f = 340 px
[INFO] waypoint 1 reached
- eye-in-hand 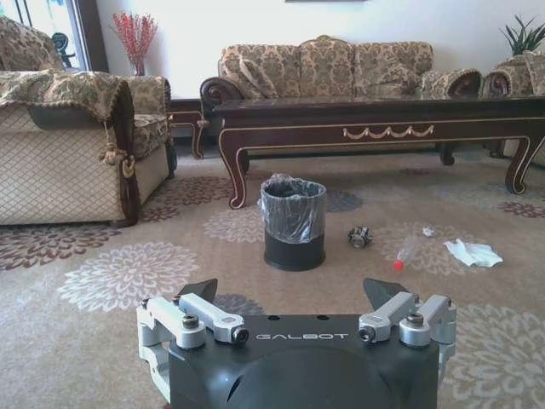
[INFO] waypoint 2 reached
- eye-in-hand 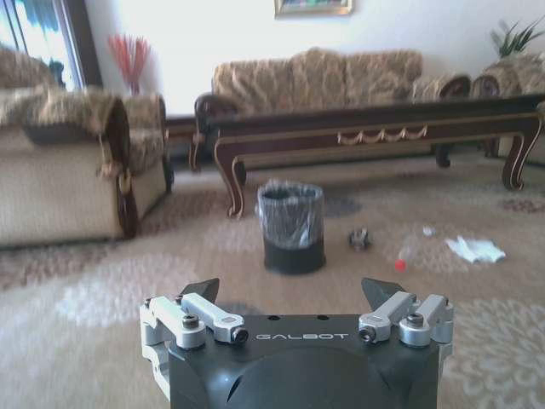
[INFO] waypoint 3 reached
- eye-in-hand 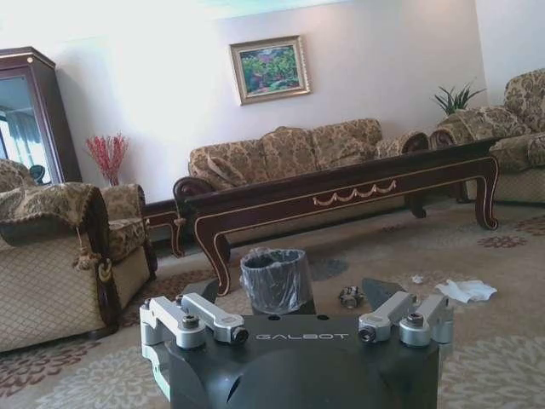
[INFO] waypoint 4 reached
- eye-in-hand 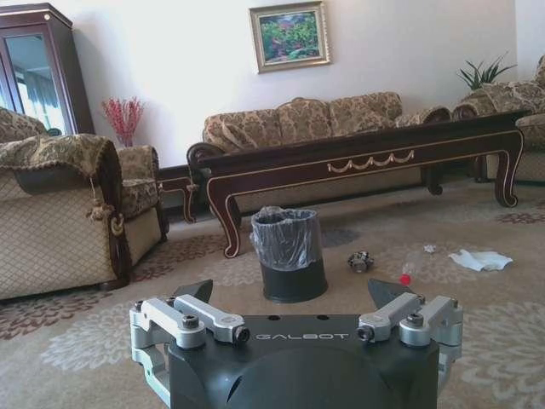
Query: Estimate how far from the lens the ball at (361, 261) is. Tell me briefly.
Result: I'd say 1.22 m.
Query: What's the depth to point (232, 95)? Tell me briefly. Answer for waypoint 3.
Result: Point (232, 95) sits about 3.63 m away.
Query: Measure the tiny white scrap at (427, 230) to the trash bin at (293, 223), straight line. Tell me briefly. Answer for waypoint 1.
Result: About 0.65 m, straight-line.
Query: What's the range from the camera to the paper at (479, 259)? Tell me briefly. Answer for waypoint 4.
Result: Looks like 1.14 m.
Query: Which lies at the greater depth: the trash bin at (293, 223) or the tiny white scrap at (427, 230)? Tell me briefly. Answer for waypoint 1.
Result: The tiny white scrap is further.
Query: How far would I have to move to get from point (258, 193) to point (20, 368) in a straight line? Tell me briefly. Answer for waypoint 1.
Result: The distance is about 1.36 m.
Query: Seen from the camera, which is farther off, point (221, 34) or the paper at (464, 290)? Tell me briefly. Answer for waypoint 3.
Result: I'd go with point (221, 34).
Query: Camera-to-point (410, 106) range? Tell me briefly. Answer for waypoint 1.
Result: It's roughly 1.59 m from the lens.
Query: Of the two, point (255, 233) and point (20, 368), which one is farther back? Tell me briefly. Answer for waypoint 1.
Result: Point (255, 233) lies farther out.
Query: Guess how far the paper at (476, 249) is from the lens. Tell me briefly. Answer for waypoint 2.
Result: Close to 1.18 m.
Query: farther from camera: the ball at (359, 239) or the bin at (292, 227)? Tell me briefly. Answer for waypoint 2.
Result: That would be the ball.
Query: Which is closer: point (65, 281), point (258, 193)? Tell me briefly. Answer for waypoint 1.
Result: Closer: point (65, 281)
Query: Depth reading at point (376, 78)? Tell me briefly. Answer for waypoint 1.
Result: The camera is 3.09 m from point (376, 78).
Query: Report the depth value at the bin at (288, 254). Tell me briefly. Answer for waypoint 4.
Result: 1.04 m from the camera.
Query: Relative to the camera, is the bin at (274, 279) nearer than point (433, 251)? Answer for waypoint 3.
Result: yes
